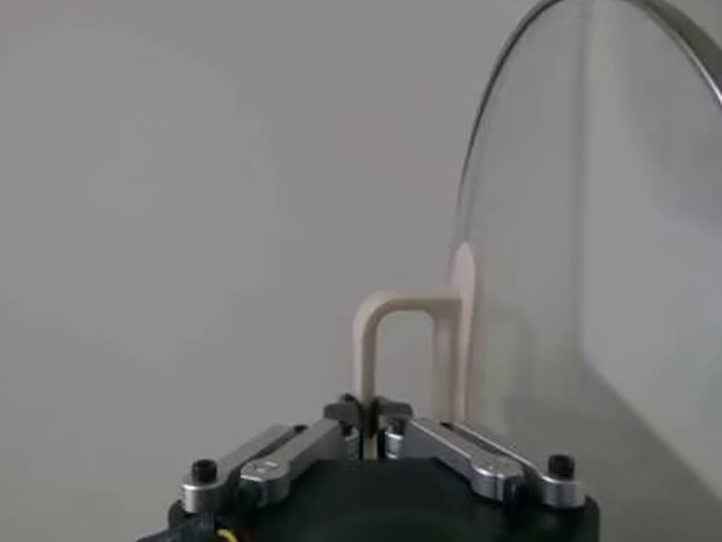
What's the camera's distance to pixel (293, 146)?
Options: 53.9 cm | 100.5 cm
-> 53.9 cm
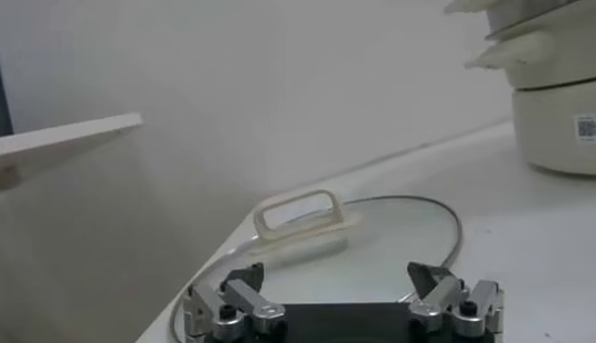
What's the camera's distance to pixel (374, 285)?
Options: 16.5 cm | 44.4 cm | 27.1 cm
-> 27.1 cm
